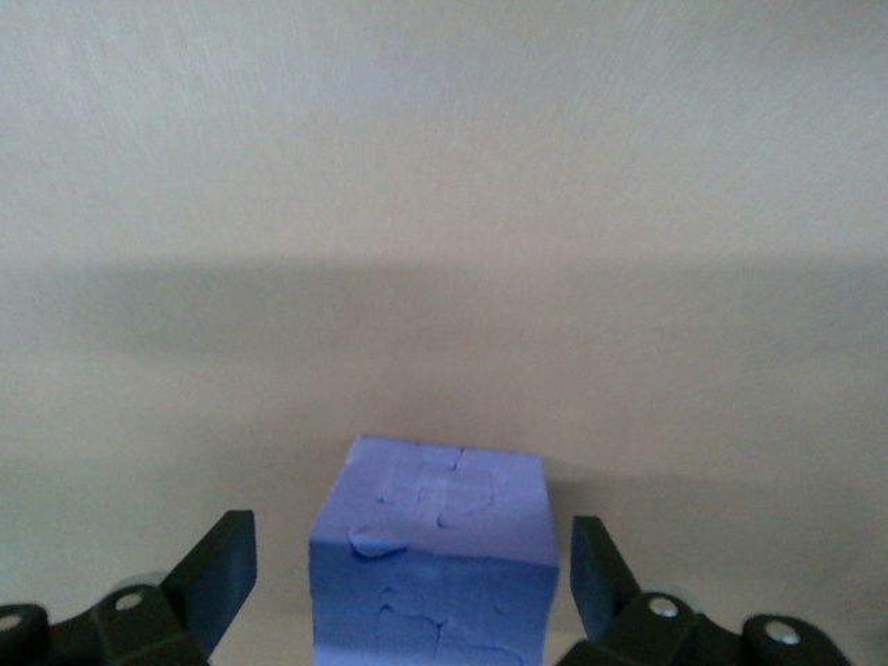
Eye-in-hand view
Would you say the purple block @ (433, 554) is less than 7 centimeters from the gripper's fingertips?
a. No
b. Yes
b

